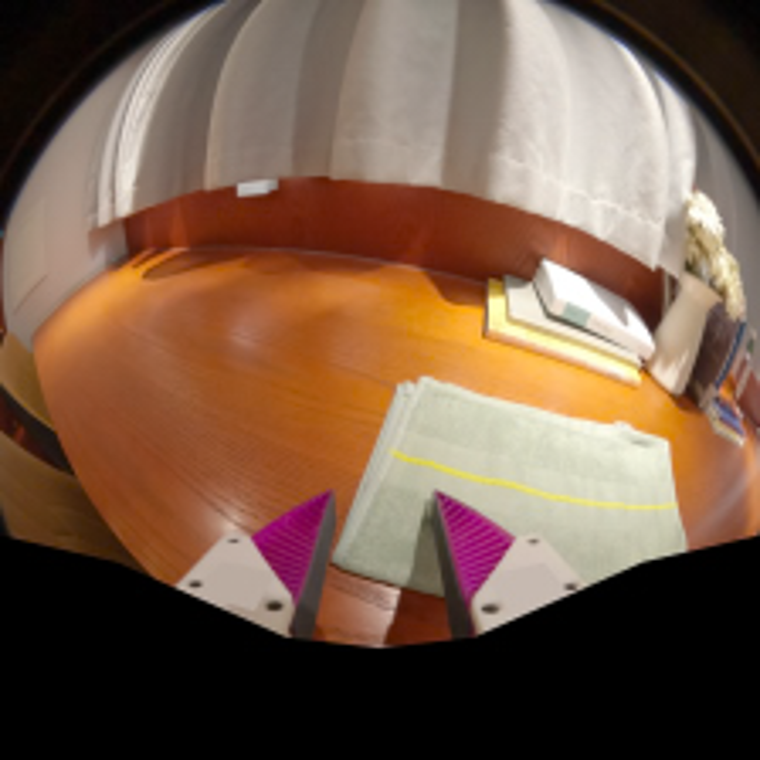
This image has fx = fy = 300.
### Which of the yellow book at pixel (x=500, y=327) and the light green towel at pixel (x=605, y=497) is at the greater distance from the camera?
yellow book

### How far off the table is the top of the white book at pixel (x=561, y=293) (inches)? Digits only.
3.1

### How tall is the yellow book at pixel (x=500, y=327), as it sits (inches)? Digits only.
0.8

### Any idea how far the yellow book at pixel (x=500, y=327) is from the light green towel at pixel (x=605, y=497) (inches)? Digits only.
10.2

